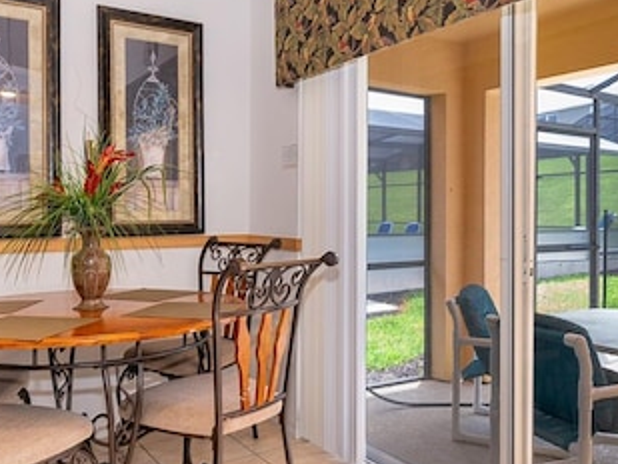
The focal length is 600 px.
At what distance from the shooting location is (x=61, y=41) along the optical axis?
3.12 meters

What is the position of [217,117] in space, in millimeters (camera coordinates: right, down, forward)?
(-531, -680, 3587)

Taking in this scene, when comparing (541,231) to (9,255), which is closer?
(541,231)

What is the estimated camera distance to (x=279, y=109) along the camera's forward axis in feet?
11.1

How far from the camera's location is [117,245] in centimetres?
332

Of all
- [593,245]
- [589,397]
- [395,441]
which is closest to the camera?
[589,397]

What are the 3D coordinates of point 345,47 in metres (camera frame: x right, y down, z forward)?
(0.17, -0.84, 2.72)

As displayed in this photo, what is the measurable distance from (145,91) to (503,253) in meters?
2.16

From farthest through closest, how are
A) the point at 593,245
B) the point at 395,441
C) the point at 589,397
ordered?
1. the point at 395,441
2. the point at 593,245
3. the point at 589,397

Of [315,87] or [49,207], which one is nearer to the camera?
[49,207]

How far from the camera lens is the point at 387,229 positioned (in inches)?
120

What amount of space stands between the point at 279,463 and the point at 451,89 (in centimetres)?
199

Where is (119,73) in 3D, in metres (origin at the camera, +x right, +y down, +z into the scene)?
(-1.00, -0.84, 3.26)

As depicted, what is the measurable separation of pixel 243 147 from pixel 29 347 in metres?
2.09

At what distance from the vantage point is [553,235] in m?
2.35

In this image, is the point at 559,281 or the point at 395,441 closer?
the point at 559,281

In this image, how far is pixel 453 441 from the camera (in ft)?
9.43

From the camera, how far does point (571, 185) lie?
2409 millimetres

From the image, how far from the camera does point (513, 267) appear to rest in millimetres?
2144

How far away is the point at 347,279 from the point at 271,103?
47.5 inches

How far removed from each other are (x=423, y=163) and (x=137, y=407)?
71.7 inches

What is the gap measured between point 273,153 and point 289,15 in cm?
75

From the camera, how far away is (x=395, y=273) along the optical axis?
10.2 feet
